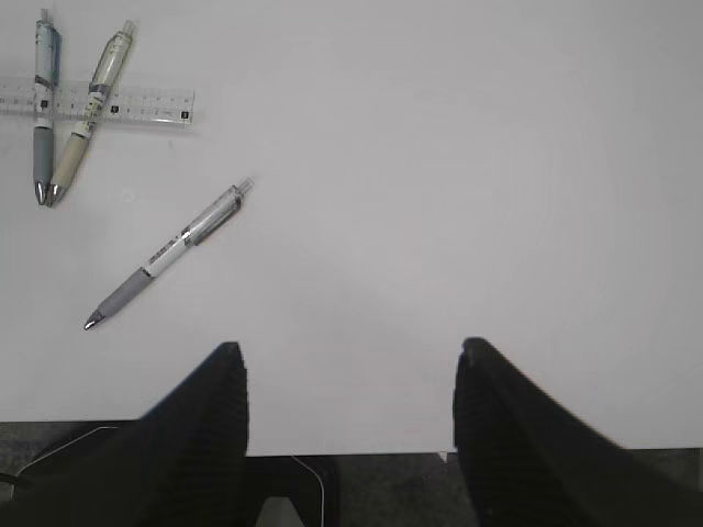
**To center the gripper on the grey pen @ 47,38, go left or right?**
left

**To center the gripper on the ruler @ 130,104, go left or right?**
left

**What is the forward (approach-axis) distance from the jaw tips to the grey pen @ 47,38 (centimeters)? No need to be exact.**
33 cm

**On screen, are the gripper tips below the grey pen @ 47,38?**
yes

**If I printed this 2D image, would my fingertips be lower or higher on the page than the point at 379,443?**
higher

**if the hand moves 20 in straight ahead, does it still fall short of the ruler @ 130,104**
no

